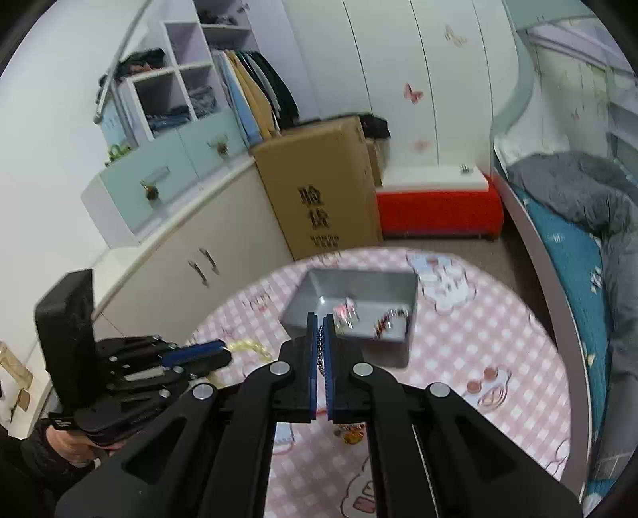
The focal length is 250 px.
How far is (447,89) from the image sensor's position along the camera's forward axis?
3.451 ft

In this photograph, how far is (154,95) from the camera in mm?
751

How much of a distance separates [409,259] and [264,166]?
33.92 inches

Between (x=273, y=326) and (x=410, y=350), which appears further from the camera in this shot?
(x=273, y=326)

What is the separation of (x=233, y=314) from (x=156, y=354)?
0.744 ft

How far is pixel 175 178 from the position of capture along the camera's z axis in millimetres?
787

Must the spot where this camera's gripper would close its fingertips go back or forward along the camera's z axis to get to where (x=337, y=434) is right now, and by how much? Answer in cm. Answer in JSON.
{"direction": "forward", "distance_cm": 8.1}

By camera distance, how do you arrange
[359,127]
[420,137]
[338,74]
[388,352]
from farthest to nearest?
1. [420,137]
2. [338,74]
3. [359,127]
4. [388,352]

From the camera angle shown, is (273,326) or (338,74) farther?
(338,74)

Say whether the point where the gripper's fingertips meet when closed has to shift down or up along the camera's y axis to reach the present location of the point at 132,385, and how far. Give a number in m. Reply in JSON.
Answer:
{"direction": "down", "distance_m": 0.053}

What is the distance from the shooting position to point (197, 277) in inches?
31.52

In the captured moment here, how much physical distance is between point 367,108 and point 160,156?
121.5 cm

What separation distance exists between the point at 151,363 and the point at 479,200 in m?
1.468

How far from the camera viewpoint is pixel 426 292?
32.0cm

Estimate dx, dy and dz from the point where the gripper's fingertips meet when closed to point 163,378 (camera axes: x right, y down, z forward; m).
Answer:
(-0.115, 0.051, 0.010)

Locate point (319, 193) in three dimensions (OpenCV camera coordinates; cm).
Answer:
(0.4, -28.7, 104.8)

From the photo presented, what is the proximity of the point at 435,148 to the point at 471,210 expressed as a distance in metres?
0.475

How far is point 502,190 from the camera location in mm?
1092

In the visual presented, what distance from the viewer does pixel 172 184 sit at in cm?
77.7

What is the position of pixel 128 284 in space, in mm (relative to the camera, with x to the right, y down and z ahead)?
(-550, 72, 555)

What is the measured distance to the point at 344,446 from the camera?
199mm

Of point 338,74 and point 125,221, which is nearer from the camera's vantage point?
point 125,221

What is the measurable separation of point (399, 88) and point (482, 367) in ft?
5.004

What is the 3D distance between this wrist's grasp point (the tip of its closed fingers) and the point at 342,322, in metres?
0.204

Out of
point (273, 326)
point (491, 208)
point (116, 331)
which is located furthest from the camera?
point (491, 208)

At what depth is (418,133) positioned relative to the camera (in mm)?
1317

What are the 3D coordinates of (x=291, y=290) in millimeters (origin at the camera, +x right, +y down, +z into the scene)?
(-44, 50, 405)
